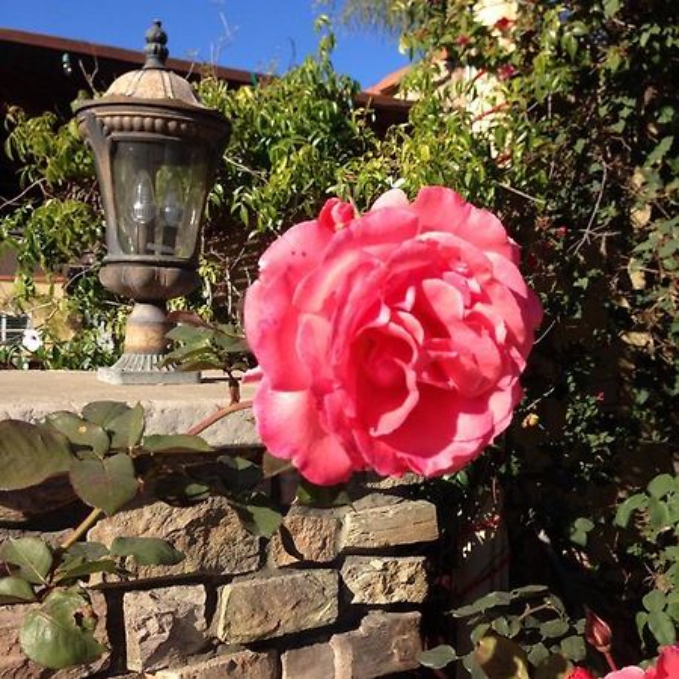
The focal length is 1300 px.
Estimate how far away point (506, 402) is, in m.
0.910
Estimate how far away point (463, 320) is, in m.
0.903
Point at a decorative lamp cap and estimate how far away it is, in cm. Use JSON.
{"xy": [156, 46], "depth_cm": 179.0}
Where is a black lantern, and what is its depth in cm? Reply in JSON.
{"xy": [151, 199], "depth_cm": 172.5}
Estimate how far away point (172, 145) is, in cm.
168.8
